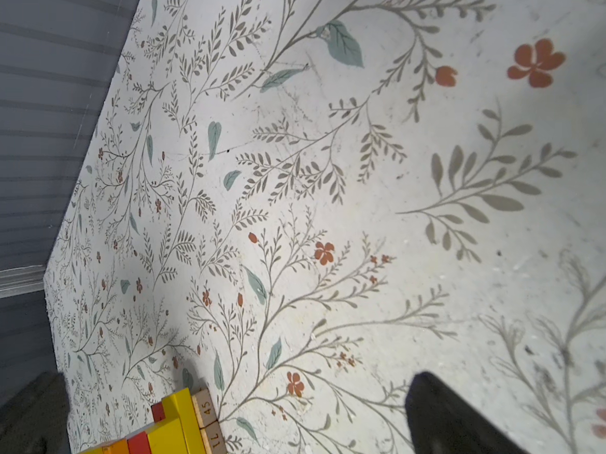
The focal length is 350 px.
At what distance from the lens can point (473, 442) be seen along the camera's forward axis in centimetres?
8.3

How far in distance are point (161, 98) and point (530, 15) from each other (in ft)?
0.978

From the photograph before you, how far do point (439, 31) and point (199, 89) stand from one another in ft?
0.645

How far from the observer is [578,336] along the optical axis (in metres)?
0.152

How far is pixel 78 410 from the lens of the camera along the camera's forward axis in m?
0.610

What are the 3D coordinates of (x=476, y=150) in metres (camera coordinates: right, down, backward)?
(0.072, -0.032, -0.163)

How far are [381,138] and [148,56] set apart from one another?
0.285 metres

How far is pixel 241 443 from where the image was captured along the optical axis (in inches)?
11.52

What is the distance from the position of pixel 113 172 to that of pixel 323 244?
34.1cm

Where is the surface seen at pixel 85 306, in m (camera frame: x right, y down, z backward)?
(-0.365, 0.126, -0.542)

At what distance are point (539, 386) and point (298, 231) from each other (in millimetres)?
129

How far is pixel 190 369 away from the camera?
337 mm

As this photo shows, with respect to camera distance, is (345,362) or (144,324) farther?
(144,324)

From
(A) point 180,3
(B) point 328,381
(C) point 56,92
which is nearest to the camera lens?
(B) point 328,381

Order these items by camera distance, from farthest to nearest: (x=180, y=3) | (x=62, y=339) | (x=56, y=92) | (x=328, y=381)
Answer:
(x=62, y=339) > (x=56, y=92) > (x=180, y=3) > (x=328, y=381)

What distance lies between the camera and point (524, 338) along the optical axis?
16.3 cm

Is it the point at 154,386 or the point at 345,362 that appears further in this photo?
the point at 154,386

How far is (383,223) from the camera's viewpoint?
195 mm

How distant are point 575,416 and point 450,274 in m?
0.059

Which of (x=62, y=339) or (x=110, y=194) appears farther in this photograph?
(x=62, y=339)

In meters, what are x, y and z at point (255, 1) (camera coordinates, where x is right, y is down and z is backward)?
(-0.034, -0.151, -0.234)

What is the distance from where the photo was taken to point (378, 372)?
207 millimetres

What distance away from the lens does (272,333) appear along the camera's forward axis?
25.6 centimetres
